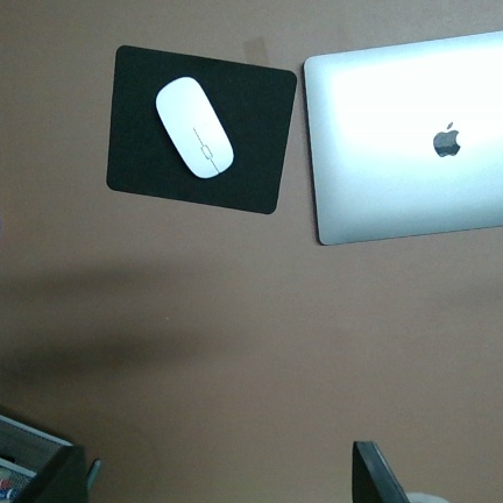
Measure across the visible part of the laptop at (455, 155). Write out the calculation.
True span: about 21.1 cm
Edges: (442, 40), (464, 230)
Span in the image = sqrt((464 - 442)^2 + (230 - 40)^2) = 191 px
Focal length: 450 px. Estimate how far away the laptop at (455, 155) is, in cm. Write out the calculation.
Distance = focal length * true span / span in the image = 450 * 21.1 / 191 = 49.7 cm
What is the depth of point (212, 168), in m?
0.516
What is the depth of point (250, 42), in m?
0.496
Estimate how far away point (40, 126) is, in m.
0.526
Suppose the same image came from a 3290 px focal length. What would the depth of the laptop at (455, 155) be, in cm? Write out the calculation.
Distance = focal length * true span / span in the image = 3290 * 21.1 / 191 = 363.5 cm
